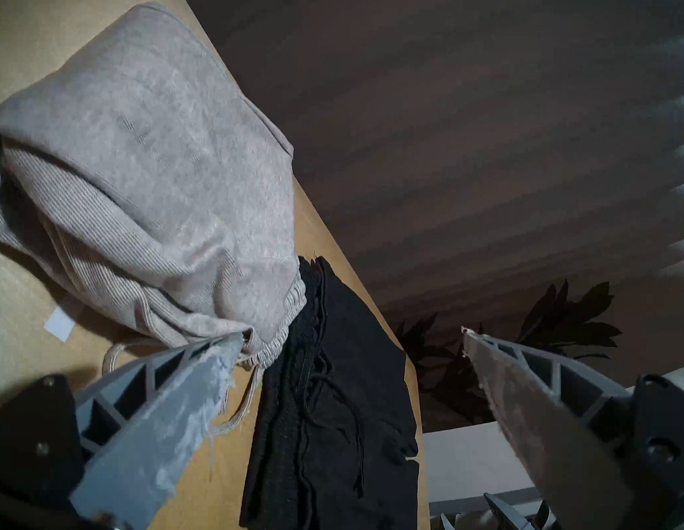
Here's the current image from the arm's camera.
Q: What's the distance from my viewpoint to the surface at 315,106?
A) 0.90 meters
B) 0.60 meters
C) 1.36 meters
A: A
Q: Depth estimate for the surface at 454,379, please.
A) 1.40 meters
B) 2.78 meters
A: A
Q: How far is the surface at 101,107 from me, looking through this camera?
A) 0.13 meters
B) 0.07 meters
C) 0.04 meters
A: A
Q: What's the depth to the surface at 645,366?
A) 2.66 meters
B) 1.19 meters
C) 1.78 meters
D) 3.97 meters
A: B
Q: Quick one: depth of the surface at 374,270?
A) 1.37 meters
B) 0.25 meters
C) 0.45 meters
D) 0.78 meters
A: A
